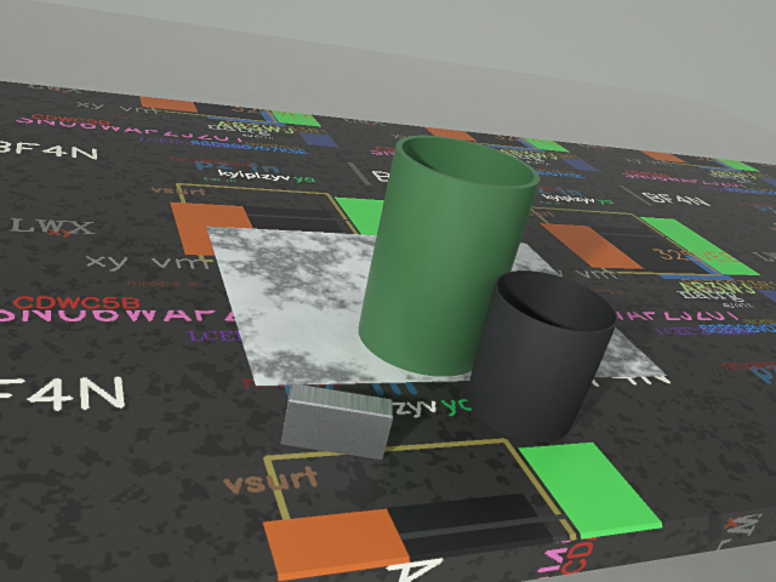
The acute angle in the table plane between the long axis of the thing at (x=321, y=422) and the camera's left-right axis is 1 degree.
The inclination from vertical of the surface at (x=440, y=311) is 1 degree.
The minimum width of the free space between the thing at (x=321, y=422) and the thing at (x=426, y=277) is 3.1 in.
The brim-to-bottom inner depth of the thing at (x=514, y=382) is 2.9 in.
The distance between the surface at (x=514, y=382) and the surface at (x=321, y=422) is 4.5 in.
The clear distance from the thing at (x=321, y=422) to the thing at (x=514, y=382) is 2.7 in.
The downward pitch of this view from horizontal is 26 degrees.
